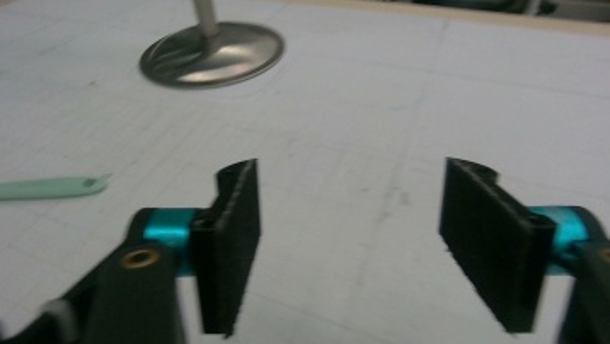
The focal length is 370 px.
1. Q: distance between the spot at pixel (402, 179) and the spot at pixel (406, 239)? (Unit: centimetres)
4.7
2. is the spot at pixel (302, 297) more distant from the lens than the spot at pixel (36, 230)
no
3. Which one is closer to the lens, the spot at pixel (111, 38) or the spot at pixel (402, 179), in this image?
spot at pixel (402, 179)
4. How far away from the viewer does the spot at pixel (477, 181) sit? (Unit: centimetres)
8.4
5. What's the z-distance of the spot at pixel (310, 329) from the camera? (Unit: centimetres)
17.1
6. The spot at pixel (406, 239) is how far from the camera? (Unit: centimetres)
20.4
